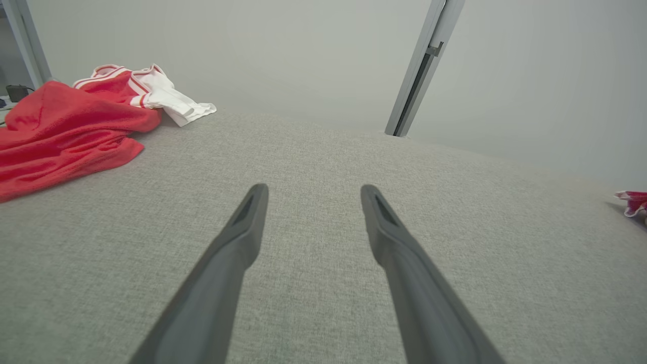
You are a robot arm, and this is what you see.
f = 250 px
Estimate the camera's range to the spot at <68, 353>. About 12.5 centimetres.
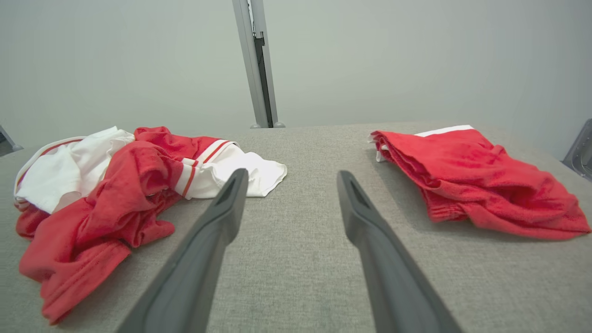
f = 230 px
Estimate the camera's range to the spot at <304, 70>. About 63.7 centimetres.
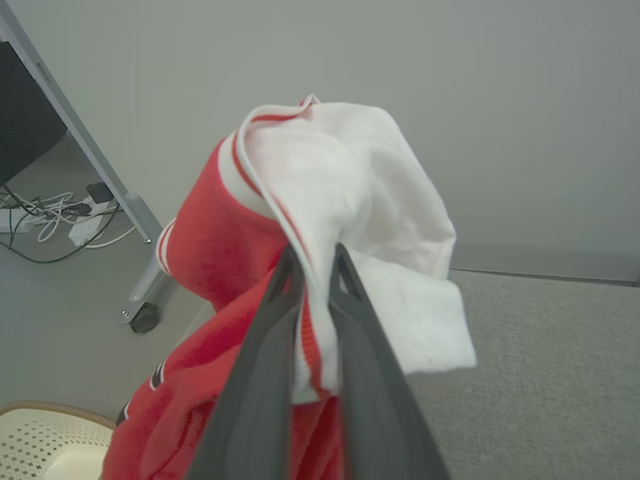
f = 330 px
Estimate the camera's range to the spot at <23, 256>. About 101.2 centimetres.
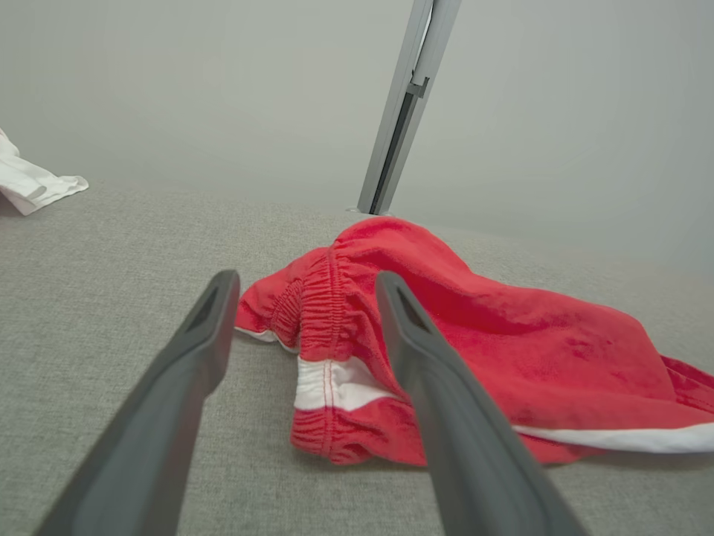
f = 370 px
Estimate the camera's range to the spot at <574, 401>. About 20.6 centimetres.
